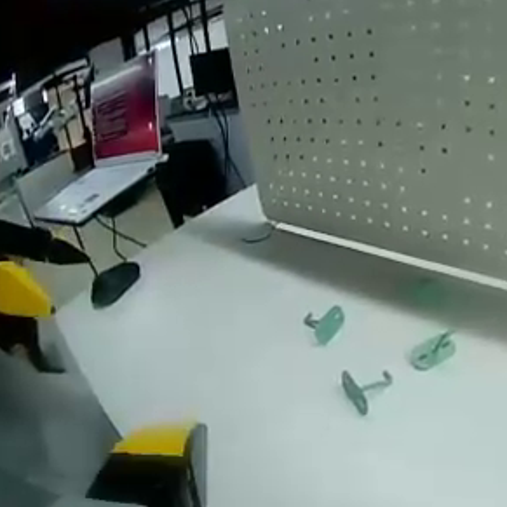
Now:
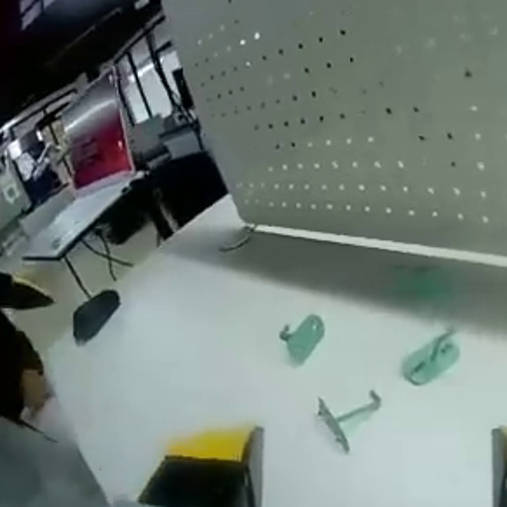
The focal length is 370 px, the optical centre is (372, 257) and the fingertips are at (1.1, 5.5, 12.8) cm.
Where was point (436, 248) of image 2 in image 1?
[438, 264]
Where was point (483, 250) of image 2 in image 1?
[478, 270]
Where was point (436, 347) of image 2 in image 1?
[438, 342]
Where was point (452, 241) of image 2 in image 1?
[453, 260]
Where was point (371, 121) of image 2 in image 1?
[403, 152]
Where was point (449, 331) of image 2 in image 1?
[449, 331]
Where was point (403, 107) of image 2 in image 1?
[431, 146]
